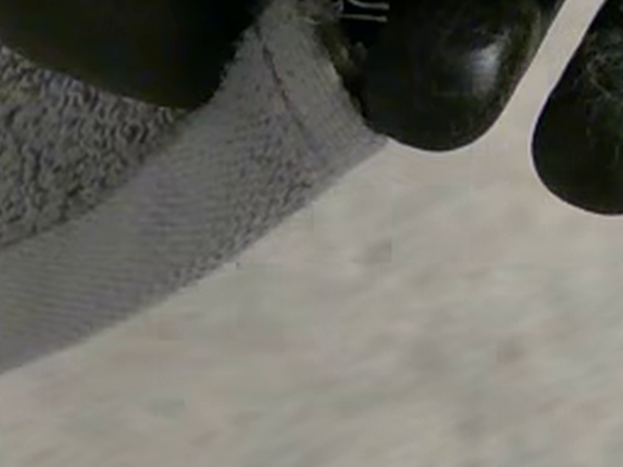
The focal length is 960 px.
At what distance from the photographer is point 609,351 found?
2.006ft

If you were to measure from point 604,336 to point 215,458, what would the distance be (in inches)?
10.09

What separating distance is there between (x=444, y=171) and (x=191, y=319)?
180 mm

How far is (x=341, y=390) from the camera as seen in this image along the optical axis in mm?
572

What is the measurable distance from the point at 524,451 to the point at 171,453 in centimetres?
21.6

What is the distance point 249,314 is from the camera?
56.4cm

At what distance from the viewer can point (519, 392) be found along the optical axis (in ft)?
1.957

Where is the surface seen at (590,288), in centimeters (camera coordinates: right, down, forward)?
(17.7, 3.5, 61.1)

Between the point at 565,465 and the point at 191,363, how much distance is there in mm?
242

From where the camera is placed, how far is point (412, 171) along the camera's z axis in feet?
1.938

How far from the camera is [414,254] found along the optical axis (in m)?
0.588

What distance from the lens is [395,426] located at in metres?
0.578

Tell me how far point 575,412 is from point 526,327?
62mm

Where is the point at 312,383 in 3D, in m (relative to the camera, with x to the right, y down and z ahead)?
(0.001, 0.088, 0.568)

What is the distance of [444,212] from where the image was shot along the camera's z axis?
59.3 centimetres

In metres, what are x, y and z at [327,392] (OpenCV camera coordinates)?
(0.009, 0.094, 0.570)

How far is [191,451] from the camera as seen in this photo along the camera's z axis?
1.803ft
